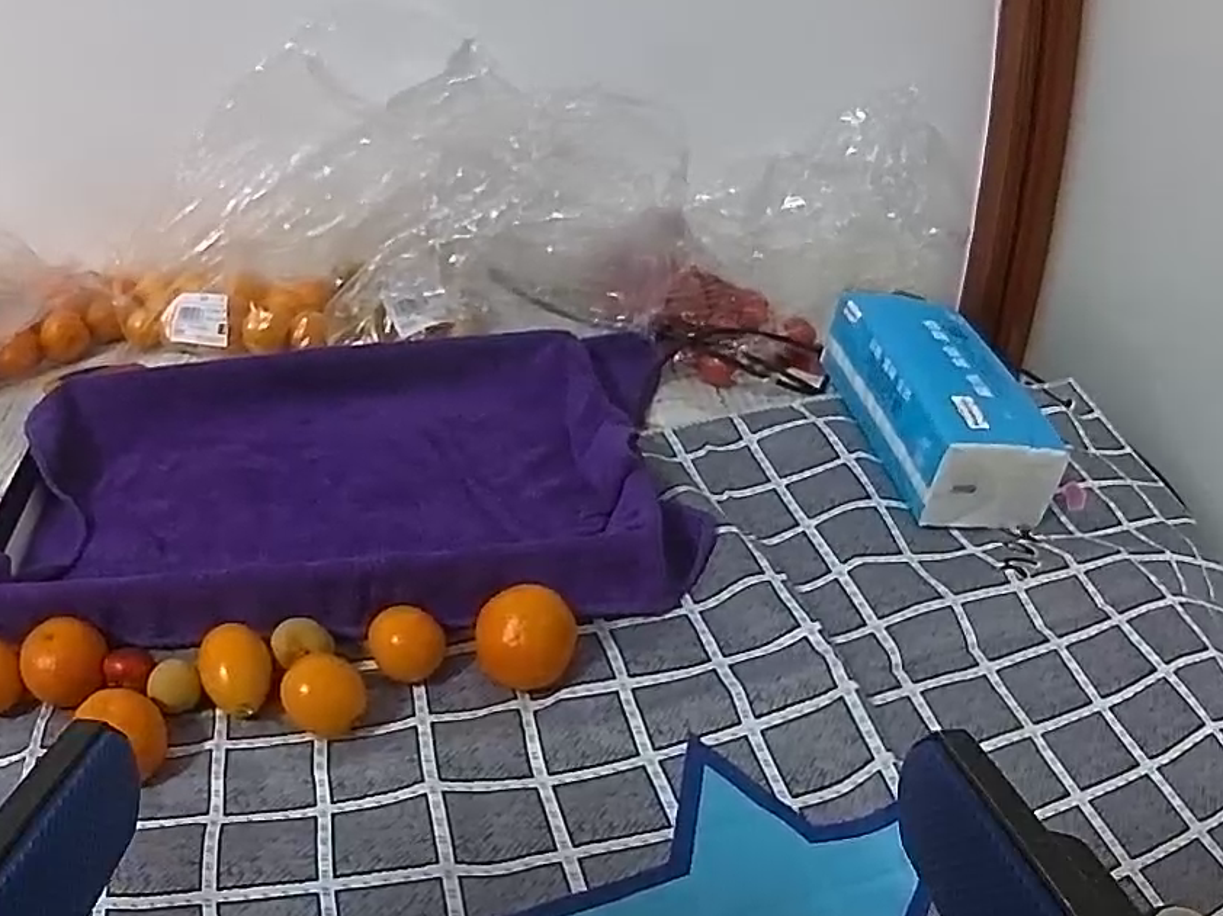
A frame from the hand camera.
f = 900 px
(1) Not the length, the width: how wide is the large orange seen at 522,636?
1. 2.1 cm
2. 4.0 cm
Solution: 2
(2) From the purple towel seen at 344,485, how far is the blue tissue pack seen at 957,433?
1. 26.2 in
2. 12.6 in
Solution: 2
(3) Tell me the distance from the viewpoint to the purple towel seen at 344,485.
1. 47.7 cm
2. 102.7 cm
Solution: 1
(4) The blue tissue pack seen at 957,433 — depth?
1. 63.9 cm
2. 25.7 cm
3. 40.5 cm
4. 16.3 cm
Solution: 3
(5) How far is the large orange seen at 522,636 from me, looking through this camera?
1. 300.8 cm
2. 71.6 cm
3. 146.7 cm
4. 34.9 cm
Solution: 4
